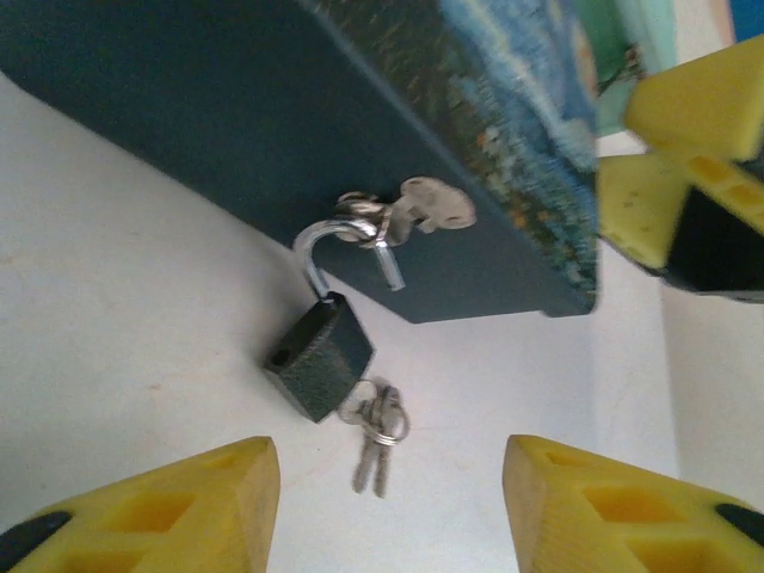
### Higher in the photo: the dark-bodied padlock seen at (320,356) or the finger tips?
the dark-bodied padlock seen at (320,356)

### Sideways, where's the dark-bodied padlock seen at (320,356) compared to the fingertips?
left by 0.8 in

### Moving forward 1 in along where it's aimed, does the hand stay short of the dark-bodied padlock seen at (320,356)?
yep

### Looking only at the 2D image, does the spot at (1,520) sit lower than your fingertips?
yep

